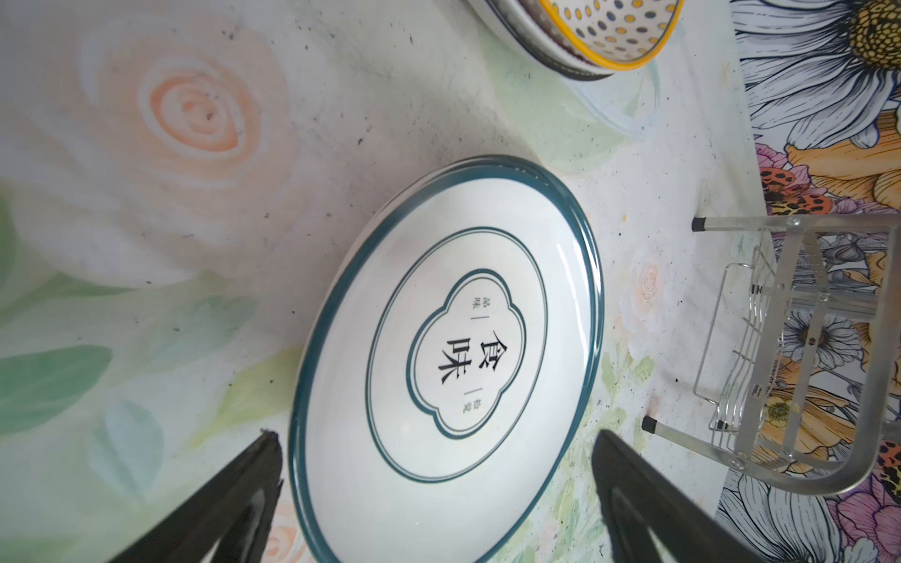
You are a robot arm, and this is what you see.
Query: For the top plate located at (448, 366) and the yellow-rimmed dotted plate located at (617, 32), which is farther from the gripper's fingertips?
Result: yellow-rimmed dotted plate
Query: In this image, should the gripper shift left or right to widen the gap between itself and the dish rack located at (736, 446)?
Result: left
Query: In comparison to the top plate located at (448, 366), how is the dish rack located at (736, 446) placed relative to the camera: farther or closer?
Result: farther
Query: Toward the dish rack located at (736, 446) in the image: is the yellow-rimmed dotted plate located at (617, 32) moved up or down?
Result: down
